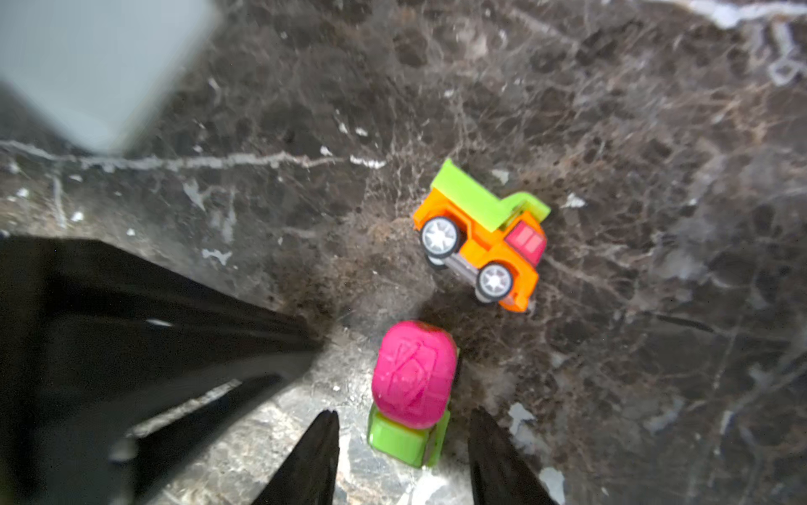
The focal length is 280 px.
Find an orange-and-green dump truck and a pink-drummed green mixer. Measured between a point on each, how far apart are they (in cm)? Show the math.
Orange-and-green dump truck: at (481, 236), depth: about 9.2 cm
Pink-drummed green mixer: at (413, 376), depth: about 8.6 cm
Difference in the image plane: about 4.6 cm
Depth difference = 9.2 - 8.6 = 0.6 cm
Distance = sqrt(difference in the image plane^2 + depth difference^2) = sqrt(4.6^2 + 0.6^2) = 4.6 cm
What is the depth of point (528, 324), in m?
0.112
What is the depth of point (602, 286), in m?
0.106
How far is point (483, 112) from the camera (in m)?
0.119
